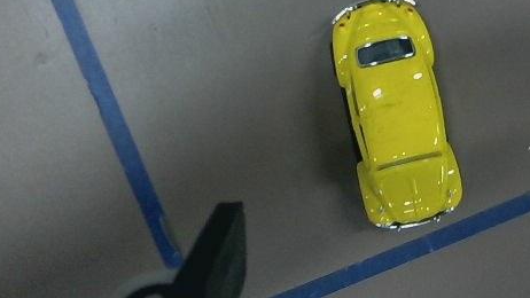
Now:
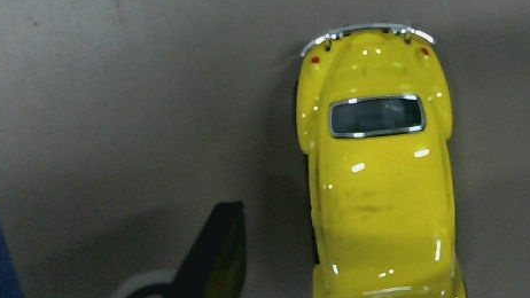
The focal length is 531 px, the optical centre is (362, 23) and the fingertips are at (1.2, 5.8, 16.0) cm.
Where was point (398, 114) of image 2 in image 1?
[398, 48]
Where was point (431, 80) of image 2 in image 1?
[417, 28]
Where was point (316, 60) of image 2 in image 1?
[342, 25]
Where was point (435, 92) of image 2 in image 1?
[420, 35]
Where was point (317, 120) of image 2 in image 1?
[348, 62]
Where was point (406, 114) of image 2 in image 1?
[403, 48]
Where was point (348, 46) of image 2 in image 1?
[361, 13]
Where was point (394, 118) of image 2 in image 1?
[395, 51]
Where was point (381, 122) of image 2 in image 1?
[388, 54]
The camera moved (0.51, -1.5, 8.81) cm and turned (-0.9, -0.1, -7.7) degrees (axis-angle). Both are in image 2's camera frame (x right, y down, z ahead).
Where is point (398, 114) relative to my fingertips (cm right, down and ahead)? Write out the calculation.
Match in image 1: (398, 48)
Lens distortion: small
Corrected for the turn = (398, 48) rotated by (0.9, 0.1, 7.7) degrees = (396, 44)
Parallax in y = 44 - 114 = -70 px
Pixels from centre = 44 - 23 = 21 px
Depth = (focal length * move down - pixels from centre * move ahead) / parallax = (531 * (-1.5) - 21 * 8.81) / (-70) = (-796.5 - 185.01) / (-70) = -981.51 / (-70) = 14.0 cm
Right of the camera = (x - centre x) * depth / focal length = (398 - 362) * 14.0 / 531 = 0.9 cm
Down from the camera = (y - centre y) * depth / focal length = (114 - 23) * 14.0 / 531 = 2.4 cm
From the fingertips = (right, down, depth) - fingertips = (0.9, 2.4, 14.0) - (1.2, 5.8, 16.0) = (-0.3, -3.4, -2.0) cm
Between the fingers? no
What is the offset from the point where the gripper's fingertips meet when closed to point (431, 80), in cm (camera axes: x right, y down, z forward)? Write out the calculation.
Match in image 1: (417, 28)
Lens distortion: small
Corrected for the turn = (417, 28) rotated by (0.9, 0.1, 7.7) degrees = (417, 27)
Parallax in y = 27 - 80 = -53 px
Pixels from centre = 27 - 23 = 4 px
Depth = (focal length * move down - pixels from centre * move ahead) / parallax = (531 * (-1.5) - 4 * 8.81) / (-53) = (-796.5 - 35.24) / (-53) = -831.74 / (-53) = 15.7 cm
Right of the camera = (x - centre x) * depth / focal length = (431 - 362) * 15.7 / 531 = 2.0 cm
Down from the camera = (y - centre y) * depth / focal length = (80 - 23) * 15.7 / 531 = 1.7 cm
From the fingertips = (right, down, depth) - fingertips = (2.0, 1.7, 15.7) - (1.2, 5.8, 16.0) = (0.8, -4.1, -0.3) cm
Between the fingers? no
